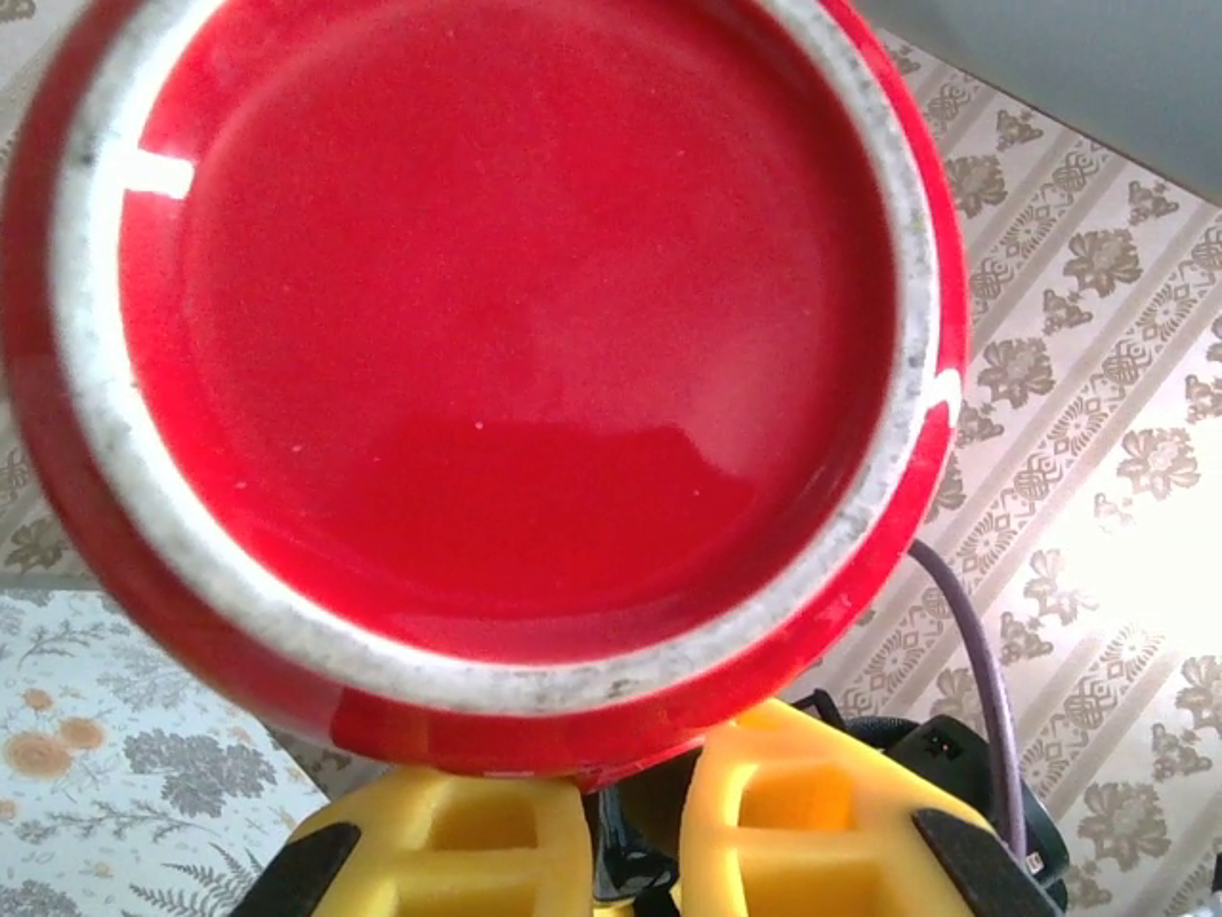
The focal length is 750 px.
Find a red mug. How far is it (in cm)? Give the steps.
Position in the image: (485, 358)
Opposite edges: (12, 392), (959, 392)
Size in pixels = 959 - 12 = 947 px
Physical size ~ 7.8 cm
Distance from the camera = focal length * physical size / size in pixels = 750 * 7.8 / 947 = 6.2 cm
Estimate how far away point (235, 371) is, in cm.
6.1
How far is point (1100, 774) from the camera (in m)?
0.61
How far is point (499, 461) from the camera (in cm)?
6.4
